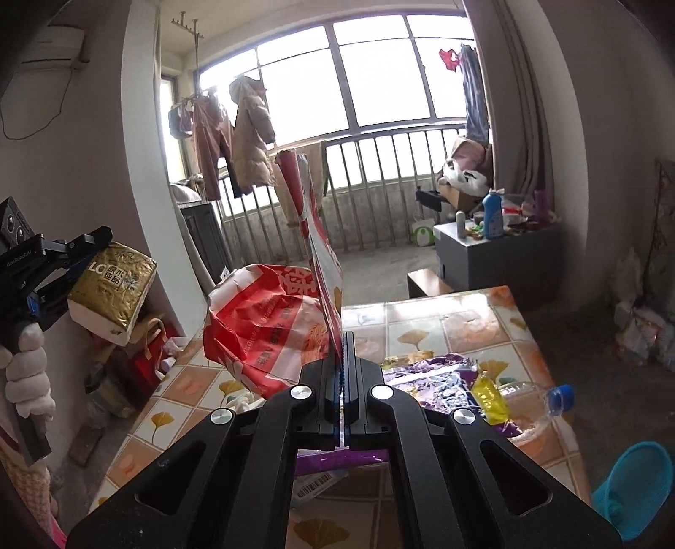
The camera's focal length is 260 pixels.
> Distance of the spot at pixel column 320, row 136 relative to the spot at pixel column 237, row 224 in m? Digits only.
1.13
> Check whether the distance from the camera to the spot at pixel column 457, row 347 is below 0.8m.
Yes
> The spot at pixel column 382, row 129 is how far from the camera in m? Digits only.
1.89
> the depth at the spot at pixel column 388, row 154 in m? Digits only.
1.96
